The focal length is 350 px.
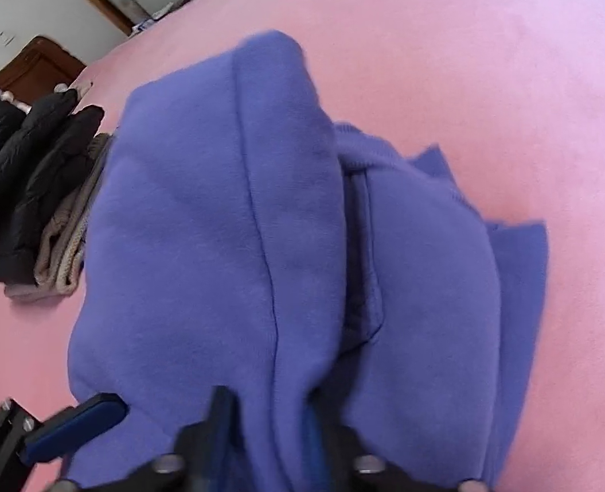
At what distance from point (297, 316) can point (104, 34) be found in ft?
8.41

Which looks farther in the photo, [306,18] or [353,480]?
[306,18]

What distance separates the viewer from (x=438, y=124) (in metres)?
0.27

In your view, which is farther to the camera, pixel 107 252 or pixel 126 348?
pixel 107 252

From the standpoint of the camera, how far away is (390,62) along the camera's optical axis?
339 millimetres

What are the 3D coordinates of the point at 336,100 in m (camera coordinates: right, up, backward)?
(0.037, 0.150, -0.341)

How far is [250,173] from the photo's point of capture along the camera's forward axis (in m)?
0.13

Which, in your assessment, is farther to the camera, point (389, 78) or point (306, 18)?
point (306, 18)

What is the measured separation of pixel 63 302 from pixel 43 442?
1.235 feet

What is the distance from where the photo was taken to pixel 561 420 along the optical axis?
0.13 meters

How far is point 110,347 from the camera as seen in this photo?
13.6 cm

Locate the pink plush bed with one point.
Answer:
(553, 82)

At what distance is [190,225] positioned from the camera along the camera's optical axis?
5.57 inches

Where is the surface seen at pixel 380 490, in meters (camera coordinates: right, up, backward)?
(0.018, -0.050, -0.060)

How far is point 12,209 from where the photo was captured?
34.3cm

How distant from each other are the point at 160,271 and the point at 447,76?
307 millimetres

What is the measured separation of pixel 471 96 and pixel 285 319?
0.886 feet

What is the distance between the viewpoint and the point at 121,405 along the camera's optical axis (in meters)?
0.12
